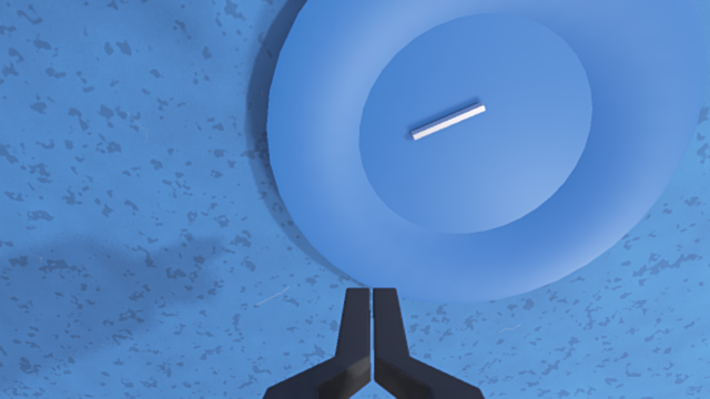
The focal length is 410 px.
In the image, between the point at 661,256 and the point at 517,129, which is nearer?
the point at 517,129

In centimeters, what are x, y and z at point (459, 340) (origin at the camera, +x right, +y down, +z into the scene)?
(6.9, 9.3, 27.4)

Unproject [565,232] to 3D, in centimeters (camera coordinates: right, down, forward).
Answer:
(11.1, 1.7, 21.9)

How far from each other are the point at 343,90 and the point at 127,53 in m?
0.097

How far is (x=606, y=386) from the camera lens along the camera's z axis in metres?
0.297

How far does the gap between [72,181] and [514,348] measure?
282 mm

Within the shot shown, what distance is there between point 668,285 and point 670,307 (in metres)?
0.020

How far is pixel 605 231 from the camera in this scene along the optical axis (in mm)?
216

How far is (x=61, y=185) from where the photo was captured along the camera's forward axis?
0.707ft

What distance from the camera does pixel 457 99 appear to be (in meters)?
0.191

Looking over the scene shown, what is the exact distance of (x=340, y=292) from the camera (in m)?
0.252

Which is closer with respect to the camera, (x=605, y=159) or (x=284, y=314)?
(x=605, y=159)

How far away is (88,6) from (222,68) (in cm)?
5.8

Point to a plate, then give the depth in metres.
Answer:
[494,171], 0.209 metres

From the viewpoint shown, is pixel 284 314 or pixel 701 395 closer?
pixel 284 314

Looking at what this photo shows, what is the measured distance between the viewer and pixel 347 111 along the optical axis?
7.48 inches

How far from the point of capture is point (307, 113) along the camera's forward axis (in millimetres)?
185

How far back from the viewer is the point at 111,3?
0.570 ft
